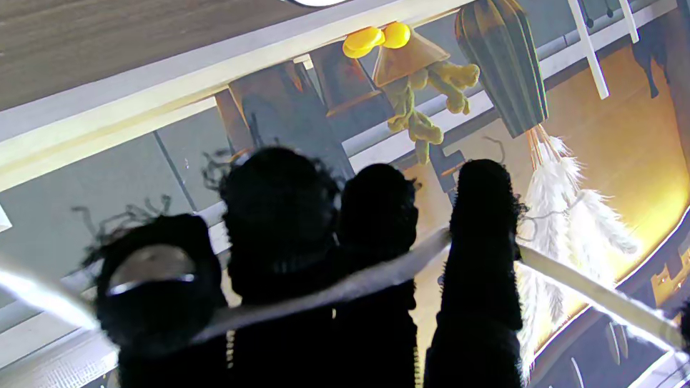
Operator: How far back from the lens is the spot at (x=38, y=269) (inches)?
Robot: 12.4 inches
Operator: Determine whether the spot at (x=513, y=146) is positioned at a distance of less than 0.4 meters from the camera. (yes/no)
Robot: no
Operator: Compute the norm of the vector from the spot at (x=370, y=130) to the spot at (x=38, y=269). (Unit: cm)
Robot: 34.2 centimeters
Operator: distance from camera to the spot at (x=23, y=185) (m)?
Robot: 0.304 meters
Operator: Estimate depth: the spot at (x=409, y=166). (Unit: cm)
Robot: 46.7 centimeters
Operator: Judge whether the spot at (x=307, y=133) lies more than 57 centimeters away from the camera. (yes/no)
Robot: no
